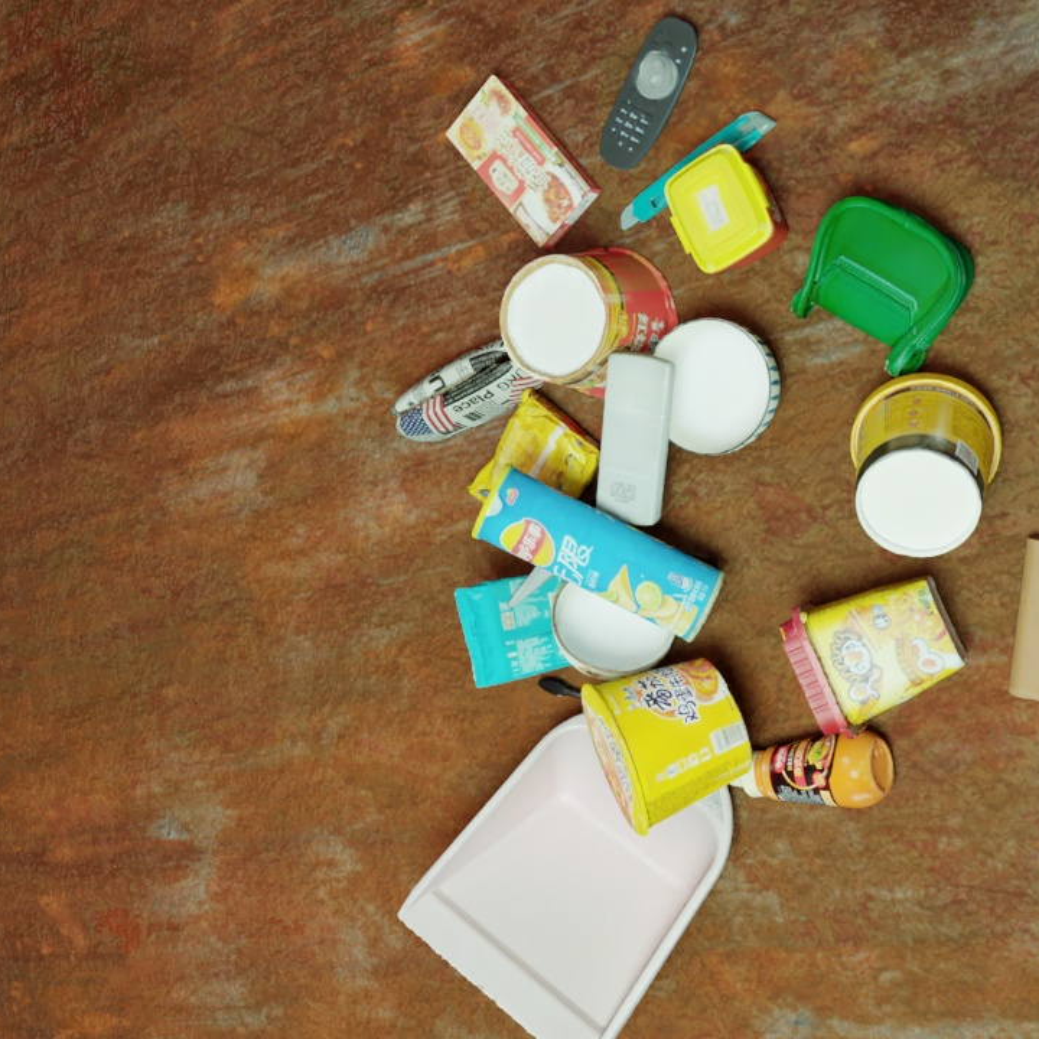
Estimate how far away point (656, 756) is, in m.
1.087
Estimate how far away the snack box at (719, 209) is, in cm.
111.6
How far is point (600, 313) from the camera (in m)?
1.122
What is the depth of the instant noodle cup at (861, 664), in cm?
108.7
